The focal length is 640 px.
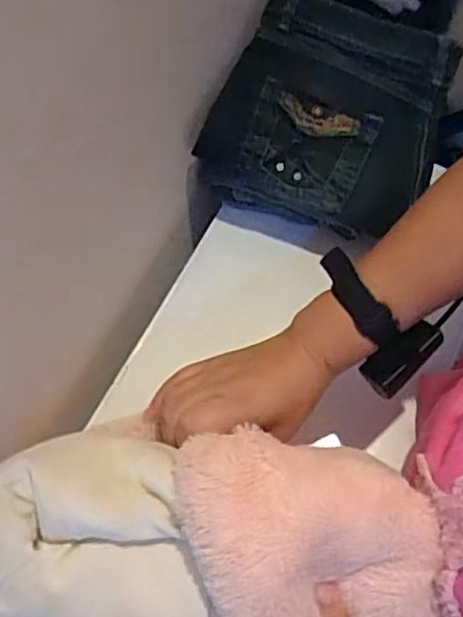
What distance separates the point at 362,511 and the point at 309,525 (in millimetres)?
35

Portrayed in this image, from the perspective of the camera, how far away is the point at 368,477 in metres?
0.43

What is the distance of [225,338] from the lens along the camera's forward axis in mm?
689

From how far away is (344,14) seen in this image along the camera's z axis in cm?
64.5

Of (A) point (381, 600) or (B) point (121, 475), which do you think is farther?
(B) point (121, 475)

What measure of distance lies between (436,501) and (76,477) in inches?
9.57

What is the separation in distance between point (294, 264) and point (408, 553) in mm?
371

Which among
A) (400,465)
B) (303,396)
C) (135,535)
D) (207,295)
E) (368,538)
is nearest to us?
(368,538)

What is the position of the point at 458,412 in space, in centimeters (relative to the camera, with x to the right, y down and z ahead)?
(15.5, 7.1, 43.9)

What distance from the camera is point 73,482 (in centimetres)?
45.6

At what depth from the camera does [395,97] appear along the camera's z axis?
64.4 cm

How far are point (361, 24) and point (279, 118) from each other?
0.434 feet

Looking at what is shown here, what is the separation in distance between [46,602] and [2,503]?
72mm

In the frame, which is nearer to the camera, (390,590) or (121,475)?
(390,590)

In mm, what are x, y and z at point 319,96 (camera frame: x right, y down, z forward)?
(89, -216, 643)

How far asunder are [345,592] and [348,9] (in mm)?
541

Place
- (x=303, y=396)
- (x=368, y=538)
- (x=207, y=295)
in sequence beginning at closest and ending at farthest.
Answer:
(x=368, y=538), (x=303, y=396), (x=207, y=295)

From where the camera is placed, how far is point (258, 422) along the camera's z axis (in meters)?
0.48

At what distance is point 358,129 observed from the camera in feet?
2.12

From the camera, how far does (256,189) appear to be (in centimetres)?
66.5

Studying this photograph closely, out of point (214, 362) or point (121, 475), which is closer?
point (121, 475)

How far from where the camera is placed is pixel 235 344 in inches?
27.05

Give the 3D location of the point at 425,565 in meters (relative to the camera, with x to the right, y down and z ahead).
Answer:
(0.123, 0.162, 0.410)
